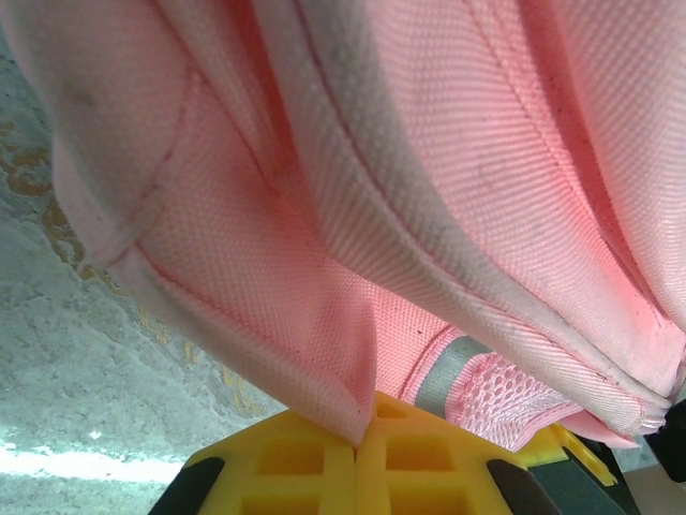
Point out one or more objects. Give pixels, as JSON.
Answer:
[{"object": "grey reflective strip", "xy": [445, 370]}]

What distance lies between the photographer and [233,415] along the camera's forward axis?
156 millimetres

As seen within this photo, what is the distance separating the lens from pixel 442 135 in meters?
0.07

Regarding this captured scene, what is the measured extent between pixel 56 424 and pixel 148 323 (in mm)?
36

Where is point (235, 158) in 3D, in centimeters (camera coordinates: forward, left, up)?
(6.6, 1.8, 1.6)

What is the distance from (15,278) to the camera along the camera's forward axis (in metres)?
0.11

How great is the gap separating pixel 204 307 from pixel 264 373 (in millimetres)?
14

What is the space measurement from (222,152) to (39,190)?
7.5 centimetres

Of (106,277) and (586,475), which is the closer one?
(106,277)

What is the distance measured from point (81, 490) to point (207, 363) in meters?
0.05

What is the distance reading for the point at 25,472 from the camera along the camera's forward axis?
0.12 metres

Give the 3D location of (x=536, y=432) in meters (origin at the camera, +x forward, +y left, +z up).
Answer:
(0.172, -0.078, -0.072)

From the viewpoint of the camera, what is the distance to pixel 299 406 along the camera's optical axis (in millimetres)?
69

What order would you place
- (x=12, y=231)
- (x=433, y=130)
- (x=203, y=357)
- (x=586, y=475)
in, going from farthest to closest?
(x=586, y=475) → (x=203, y=357) → (x=12, y=231) → (x=433, y=130)

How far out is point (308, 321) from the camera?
0.244 ft

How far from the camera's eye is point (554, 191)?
83mm

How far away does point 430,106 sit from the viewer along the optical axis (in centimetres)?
6.3

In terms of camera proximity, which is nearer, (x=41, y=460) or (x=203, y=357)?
(x=41, y=460)
